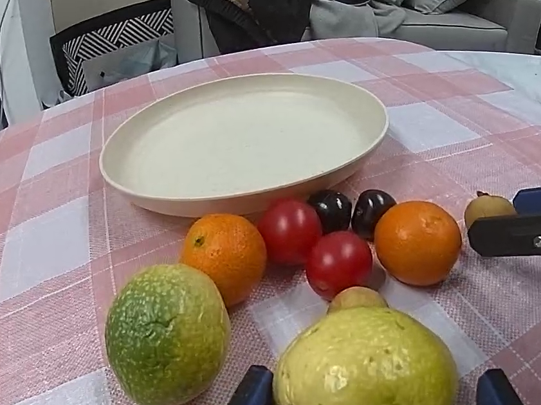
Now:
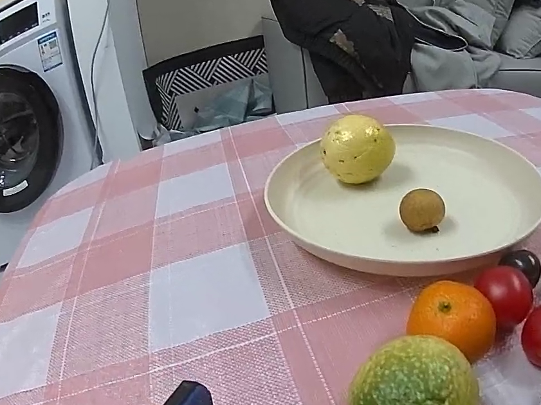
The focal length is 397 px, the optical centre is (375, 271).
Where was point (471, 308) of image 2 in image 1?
[239, 237]
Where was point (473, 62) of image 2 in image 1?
[375, 16]
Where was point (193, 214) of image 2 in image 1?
[51, 174]
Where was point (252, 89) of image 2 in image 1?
[157, 50]
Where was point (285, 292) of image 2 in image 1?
[106, 238]
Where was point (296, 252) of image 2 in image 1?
[124, 200]
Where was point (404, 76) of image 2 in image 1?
[302, 31]
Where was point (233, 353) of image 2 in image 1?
[55, 298]
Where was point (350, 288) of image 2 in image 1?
[161, 230]
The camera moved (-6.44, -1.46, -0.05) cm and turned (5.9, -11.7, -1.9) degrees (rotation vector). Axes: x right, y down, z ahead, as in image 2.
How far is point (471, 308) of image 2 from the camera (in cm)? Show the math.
Match in image 1: (239, 237)
Lens distortion: too large to triangulate
Estimated depth ≈ 16.7 cm
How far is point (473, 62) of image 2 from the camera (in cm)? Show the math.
Match in image 1: (375, 16)
Lens distortion: too large to triangulate
Estimated depth ≈ 106.0 cm
